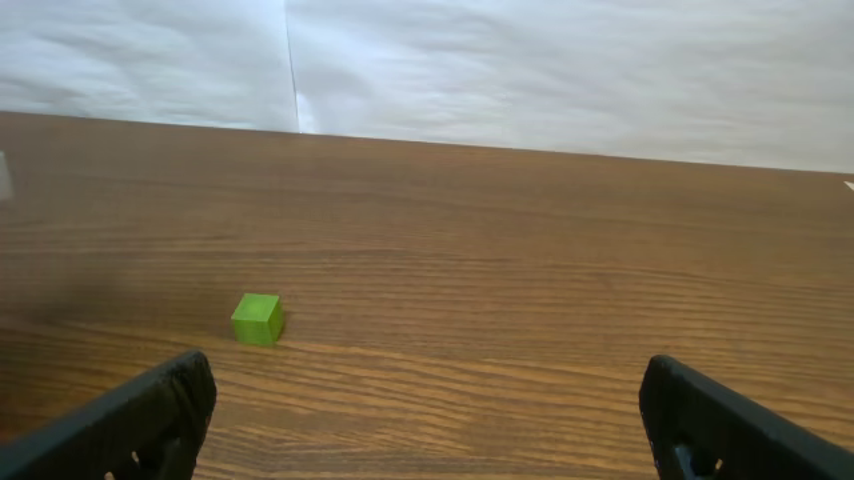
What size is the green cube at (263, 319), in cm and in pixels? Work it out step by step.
True size ≈ 3.7 cm
Edges: (231, 319), (284, 319)
Size in pixels = 284 - 231 = 53 px
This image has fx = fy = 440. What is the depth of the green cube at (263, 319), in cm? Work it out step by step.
Distance from the camera = focal length × true size / size in pixels = 440 × 3.7 / 53 = 30.7 cm
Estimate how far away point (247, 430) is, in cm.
26.4
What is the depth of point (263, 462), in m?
0.248
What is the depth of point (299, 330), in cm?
33.6
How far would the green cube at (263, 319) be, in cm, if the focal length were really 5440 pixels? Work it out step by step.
Distance from the camera = focal length × true size / size in pixels = 5440 × 3.7 / 53 = 379.8 cm
